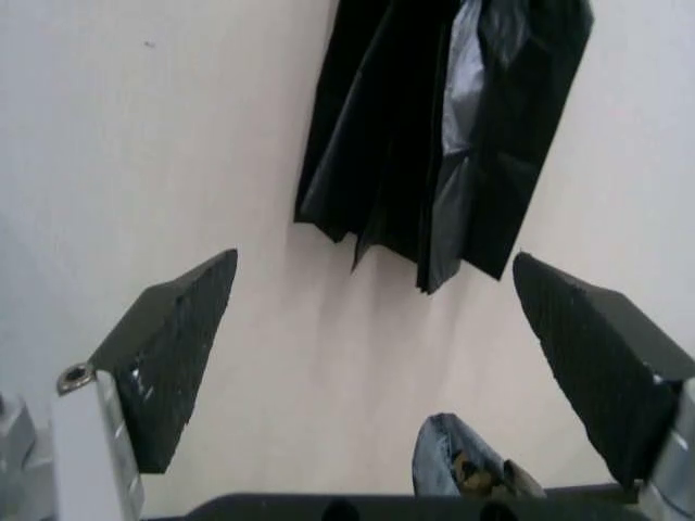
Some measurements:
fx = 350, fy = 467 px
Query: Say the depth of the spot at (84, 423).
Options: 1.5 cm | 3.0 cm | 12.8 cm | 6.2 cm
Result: 6.2 cm
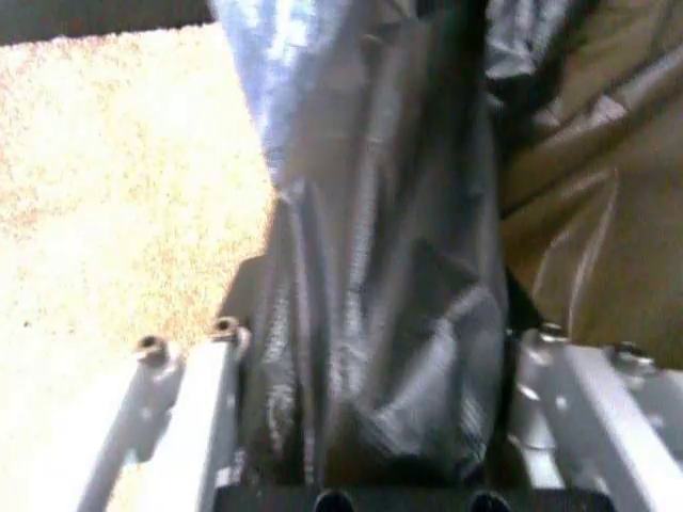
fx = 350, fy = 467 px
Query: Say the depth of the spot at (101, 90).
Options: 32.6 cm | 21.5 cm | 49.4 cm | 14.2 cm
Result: 32.6 cm
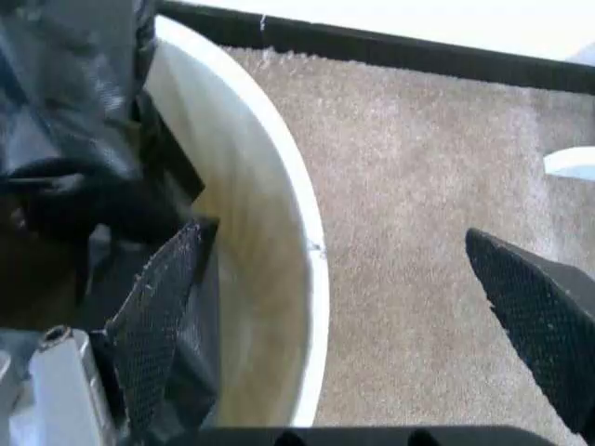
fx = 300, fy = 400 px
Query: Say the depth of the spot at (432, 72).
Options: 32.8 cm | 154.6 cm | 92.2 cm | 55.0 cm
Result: 55.0 cm
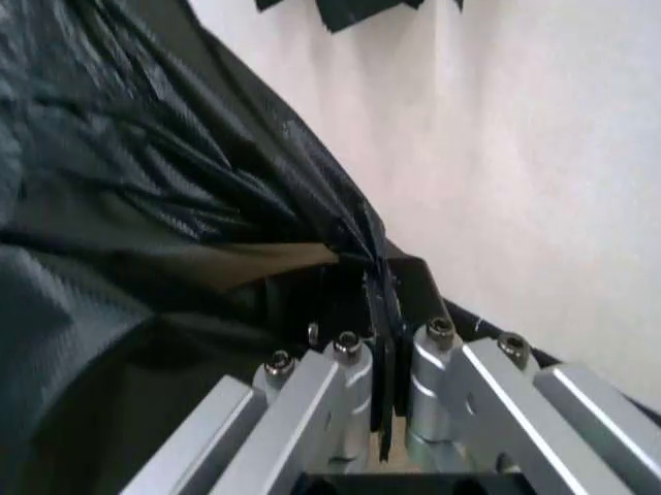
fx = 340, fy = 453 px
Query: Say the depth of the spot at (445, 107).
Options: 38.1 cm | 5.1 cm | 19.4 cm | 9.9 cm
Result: 38.1 cm
